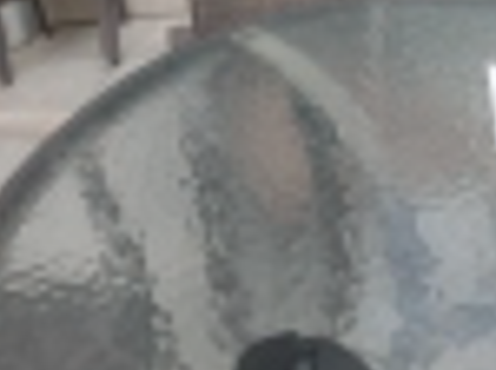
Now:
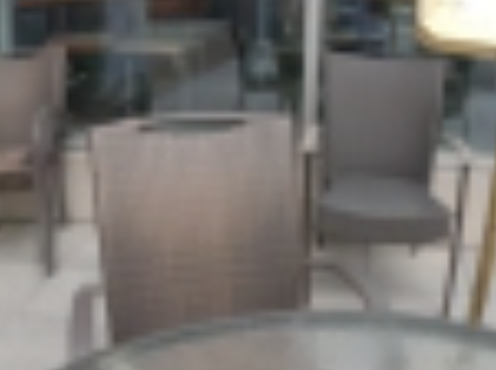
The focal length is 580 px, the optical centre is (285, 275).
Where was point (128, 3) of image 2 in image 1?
out of view
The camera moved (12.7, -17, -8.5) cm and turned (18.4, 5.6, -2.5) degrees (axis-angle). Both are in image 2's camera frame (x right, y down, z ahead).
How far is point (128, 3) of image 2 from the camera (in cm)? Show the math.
In image 1: out of view, so can't triangulate
Depth: about 275.2 cm
